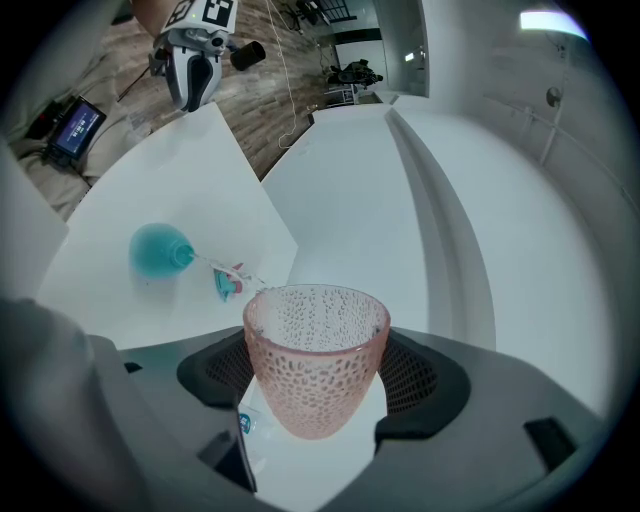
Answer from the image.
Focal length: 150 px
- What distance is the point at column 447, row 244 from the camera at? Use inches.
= 22.8
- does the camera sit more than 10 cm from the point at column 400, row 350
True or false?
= False.
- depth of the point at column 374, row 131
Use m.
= 1.499
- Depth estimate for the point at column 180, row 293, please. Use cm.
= 22.6
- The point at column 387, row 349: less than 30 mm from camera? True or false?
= False.
